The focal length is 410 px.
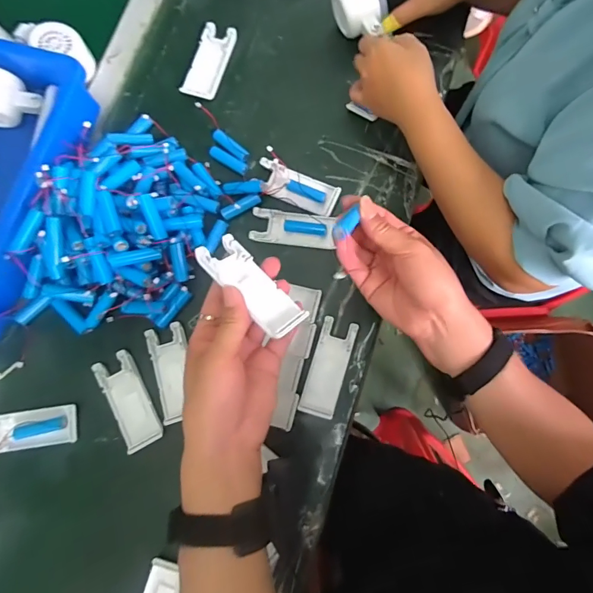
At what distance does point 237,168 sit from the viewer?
1.657ft

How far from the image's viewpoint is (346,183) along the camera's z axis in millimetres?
490

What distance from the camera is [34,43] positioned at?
0.512m

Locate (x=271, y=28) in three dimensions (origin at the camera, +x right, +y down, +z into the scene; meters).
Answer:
(-0.030, -0.363, 0.538)

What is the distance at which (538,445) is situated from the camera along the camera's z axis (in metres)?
0.360

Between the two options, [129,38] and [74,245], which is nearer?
[74,245]

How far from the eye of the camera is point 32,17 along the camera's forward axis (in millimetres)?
746

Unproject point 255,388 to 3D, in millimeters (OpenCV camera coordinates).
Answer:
(-31, 75, 347)

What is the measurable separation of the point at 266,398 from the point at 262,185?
0.837ft

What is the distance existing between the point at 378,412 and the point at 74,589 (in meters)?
0.885

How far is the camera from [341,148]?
498 millimetres

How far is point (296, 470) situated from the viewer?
0.457 m

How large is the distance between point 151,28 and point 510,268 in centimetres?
56.1

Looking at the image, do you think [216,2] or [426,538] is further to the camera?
[426,538]

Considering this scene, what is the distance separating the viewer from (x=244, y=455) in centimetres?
32.7

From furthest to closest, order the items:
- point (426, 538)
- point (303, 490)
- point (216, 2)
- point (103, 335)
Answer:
point (426, 538), point (216, 2), point (103, 335), point (303, 490)

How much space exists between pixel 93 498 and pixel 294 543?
241mm

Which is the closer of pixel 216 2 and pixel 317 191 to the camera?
pixel 317 191

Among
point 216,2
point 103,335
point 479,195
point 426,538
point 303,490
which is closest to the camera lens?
point 479,195

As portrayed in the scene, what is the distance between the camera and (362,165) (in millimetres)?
490

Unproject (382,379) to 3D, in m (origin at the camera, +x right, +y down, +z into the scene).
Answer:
(0.257, 0.238, 1.161)

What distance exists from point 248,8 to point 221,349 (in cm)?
49.0

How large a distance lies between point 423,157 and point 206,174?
0.857 feet
